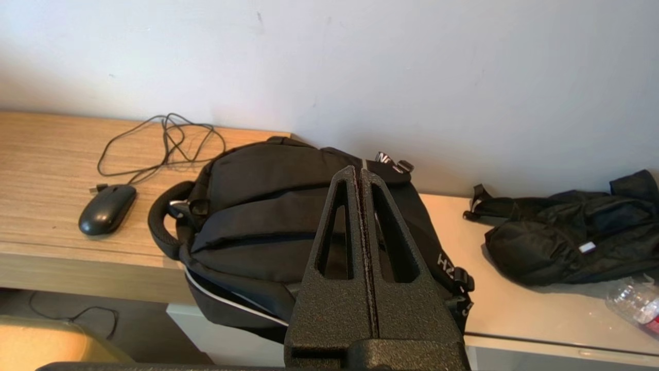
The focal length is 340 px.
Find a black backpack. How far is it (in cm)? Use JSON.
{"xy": [289, 216], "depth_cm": 45.5}
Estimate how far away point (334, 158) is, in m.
0.595
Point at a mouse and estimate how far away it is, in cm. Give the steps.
Location: (107, 209)
Endpoints: (88, 235), (125, 185)
Apparent span = √((125 − 88)² + (235 − 185)²) = 62 px
True span ≈ 10.8 cm
Depth = focal length × true span / apparent span = 340 × 10.8 / 62 = 59.2 cm
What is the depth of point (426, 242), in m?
0.532
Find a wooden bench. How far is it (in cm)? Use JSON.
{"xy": [36, 154], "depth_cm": 72.2}
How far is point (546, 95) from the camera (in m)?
0.631
